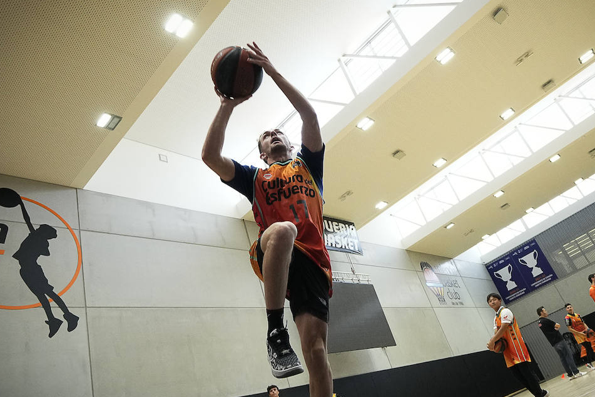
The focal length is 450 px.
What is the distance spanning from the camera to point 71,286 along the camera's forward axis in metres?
7.11

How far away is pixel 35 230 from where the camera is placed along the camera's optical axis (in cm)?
725

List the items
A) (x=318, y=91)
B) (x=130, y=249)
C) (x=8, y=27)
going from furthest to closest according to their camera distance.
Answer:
(x=318, y=91), (x=130, y=249), (x=8, y=27)

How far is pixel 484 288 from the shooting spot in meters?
18.8

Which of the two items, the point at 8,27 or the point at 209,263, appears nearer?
the point at 8,27

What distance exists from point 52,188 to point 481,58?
7930 millimetres

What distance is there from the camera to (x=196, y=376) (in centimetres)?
758

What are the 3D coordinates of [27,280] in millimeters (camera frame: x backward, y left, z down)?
(-6774, 3765, 1169)

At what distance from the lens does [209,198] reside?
10.1 metres

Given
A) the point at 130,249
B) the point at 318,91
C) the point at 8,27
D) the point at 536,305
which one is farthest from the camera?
the point at 536,305

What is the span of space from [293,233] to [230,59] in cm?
120

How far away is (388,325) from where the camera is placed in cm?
1166

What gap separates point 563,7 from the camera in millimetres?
7687

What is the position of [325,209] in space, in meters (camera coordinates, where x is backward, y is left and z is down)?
(-12.18, -0.79, 0.30)

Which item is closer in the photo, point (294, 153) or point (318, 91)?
point (294, 153)

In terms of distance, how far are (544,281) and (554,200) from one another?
10.9 feet

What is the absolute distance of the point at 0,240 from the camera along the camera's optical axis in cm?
689

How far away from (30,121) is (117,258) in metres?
2.46

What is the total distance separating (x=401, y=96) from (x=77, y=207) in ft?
20.1

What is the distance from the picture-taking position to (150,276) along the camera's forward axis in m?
8.06

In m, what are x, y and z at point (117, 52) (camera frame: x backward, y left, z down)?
(-5.99, 2.23, -1.82)

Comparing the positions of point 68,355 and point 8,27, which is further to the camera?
point 68,355

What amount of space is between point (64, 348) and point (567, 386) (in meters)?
7.82
